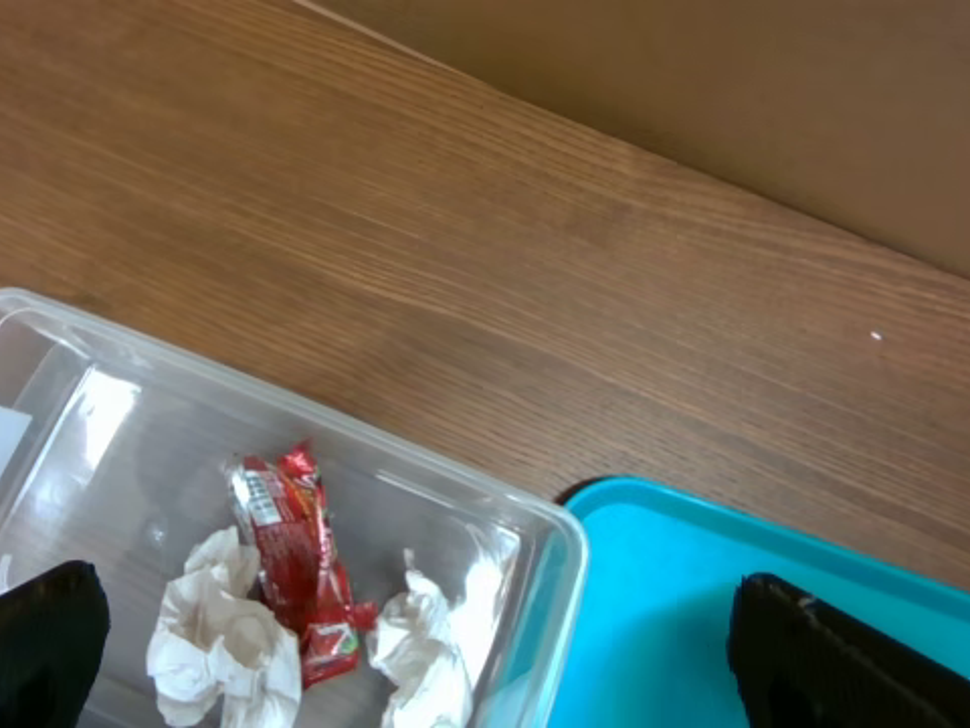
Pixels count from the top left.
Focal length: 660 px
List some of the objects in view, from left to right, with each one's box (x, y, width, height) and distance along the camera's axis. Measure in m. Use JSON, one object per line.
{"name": "crumpled white tissue", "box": [146, 528, 155, 200], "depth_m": 0.308}
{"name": "red snack wrapper", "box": [230, 443, 148, 245], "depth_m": 0.360}
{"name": "crumpled white tissue", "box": [366, 550, 107, 178], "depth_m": 0.327}

